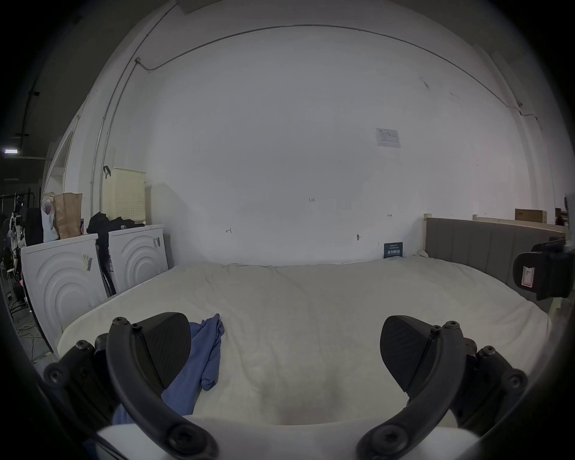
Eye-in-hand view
Where along the depth axis is pixel (403, 128), counting from the camera in m?
Answer: approximately 1.061 metres
depth check: pixel (379, 306) beyond pixel (418, 232)? (Y/N)
Answer: N
Camera distance of pixel (374, 236) in m?
Answer: approximately 1.177 metres
Along the viewing direction, how far away is pixel (322, 235) in m?
Answer: approximately 1.209 metres
Camera distance of pixel (388, 254) in m?
Answer: approximately 1.178 metres
In this image, is pixel (202, 214) over 0.5 metres away from the camera? (Y/N)
Answer: Y
